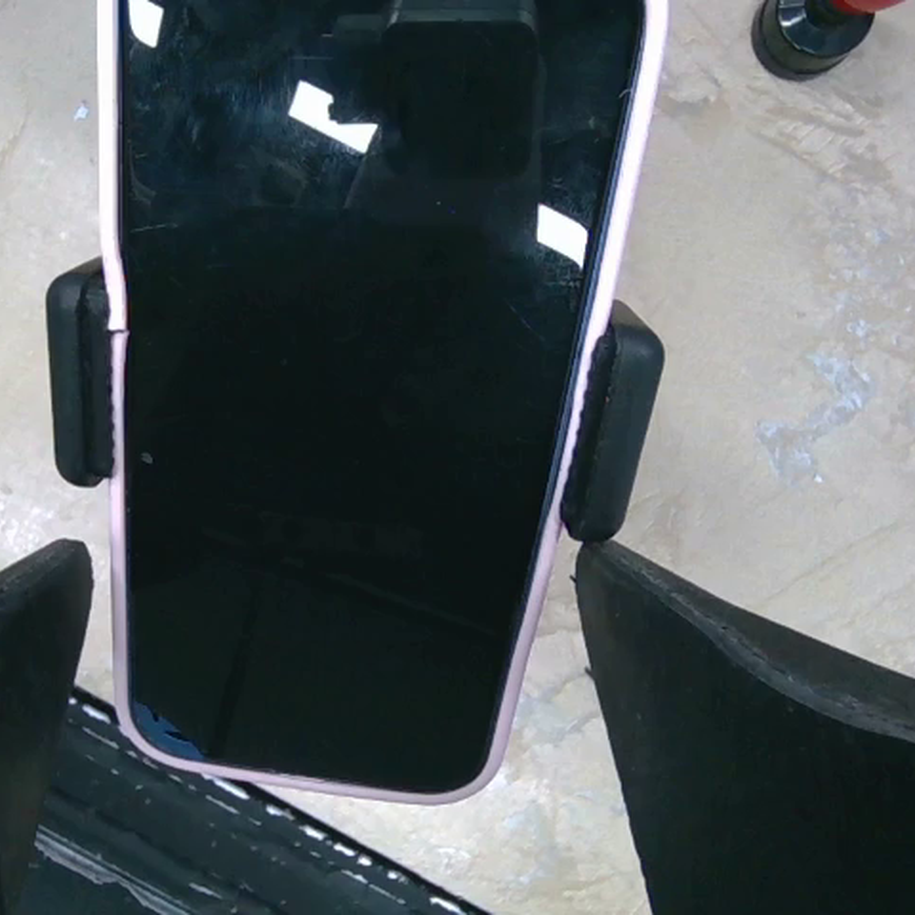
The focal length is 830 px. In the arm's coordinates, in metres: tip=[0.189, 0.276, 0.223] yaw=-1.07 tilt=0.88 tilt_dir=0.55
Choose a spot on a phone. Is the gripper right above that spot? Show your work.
Phone: at (374, 151)
Going straight down, the gripper lands at: (332, 555)
Error right in the picture ≈ 0.007 m
Error up in the picture ≈ 0.061 m
Picture right, in the arm's axes = (cos(yaw), sin(yaw)) = (cos(-1.07), sin(-1.07)) = (0.480, -0.877)
Picture up, in the arm's axes = (-sin(yaw), cos(yaw)) = (0.877, 0.480)
Move = error right * picture right + error up * picture up = 0.007 * (0.480, -0.877) + 0.061 * (0.877, 0.480) = (0.057, 0.023) m
New position = tip + move = (0.189, 0.276) + (0.057, 0.023) = (0.246, 0.299) m
Distance to move = sqrt(0.057^2 + 0.023^2) = 0.061 m
Lined up (within 0.02 m)? 0.061 >= 0.02, so no
